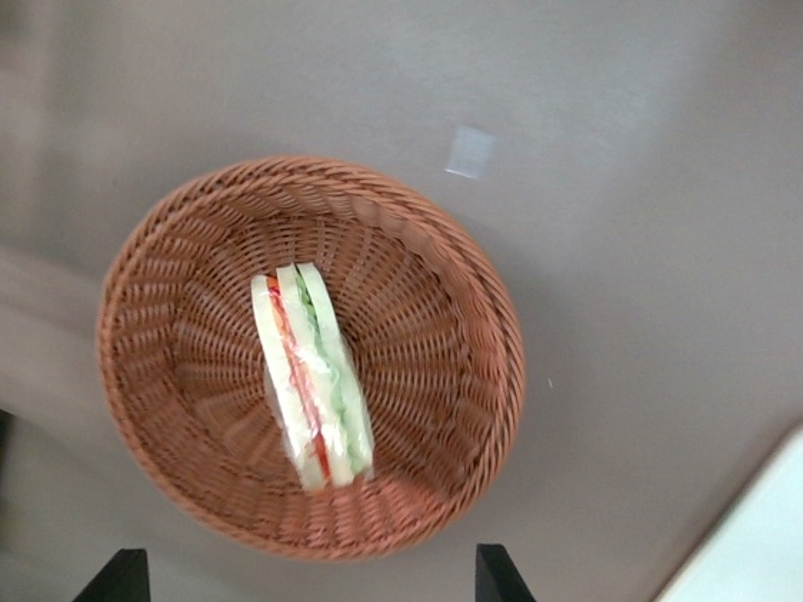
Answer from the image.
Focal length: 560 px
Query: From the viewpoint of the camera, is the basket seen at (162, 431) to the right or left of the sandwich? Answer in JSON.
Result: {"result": "left"}
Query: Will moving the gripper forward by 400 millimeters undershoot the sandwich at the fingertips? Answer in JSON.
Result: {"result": false}
